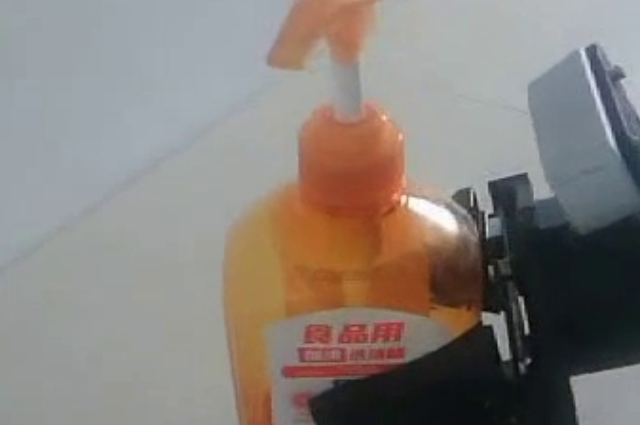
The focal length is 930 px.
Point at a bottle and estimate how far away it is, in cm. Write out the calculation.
Pixel: (354, 276)
Endpoints: (226, 249), (479, 249)
Span in the image = 479 − 226 = 253 px
Physical span ≈ 8.7 cm
Distance = focal length × physical span / span in the image = 930 × 8.7 / 253 = 32.0 cm
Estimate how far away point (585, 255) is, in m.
0.302
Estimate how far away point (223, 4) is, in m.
0.736
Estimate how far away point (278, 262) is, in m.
0.307
